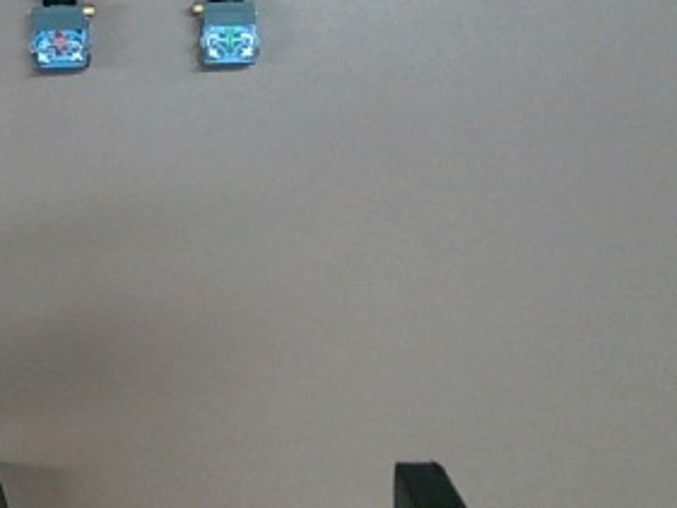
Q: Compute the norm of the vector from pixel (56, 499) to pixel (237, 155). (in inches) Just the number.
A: 10.5
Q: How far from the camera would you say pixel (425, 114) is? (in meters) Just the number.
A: 0.625
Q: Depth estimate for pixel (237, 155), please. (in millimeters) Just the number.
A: 611
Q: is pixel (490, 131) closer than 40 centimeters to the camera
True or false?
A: False
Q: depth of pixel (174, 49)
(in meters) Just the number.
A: 0.591
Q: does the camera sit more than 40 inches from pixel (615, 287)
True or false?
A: False
